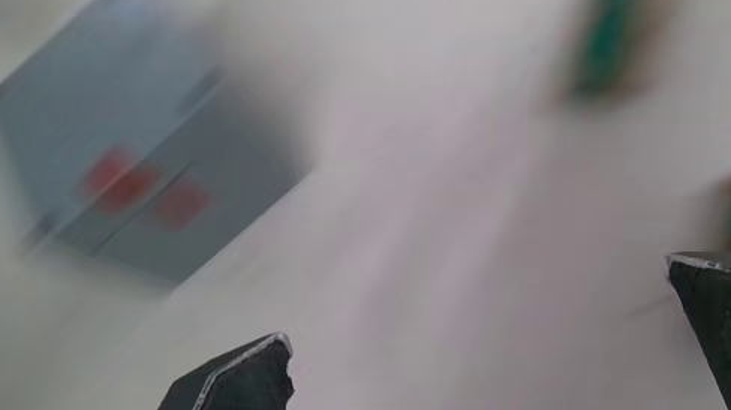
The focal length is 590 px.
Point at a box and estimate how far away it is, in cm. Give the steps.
Pixel: (140, 144)
Edges: (28, 236), (219, 70)
Size in the image = √((219 − 28)² + (236 − 70)²) = 253 px
Physical size ≈ 6.9 cm
Distance from the camera = focal length × physical size ÷ size in the image = 590 × 6.9 ÷ 253 = 16.1 cm
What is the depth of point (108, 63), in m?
0.172
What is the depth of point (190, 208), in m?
0.183
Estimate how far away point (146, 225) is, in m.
0.175
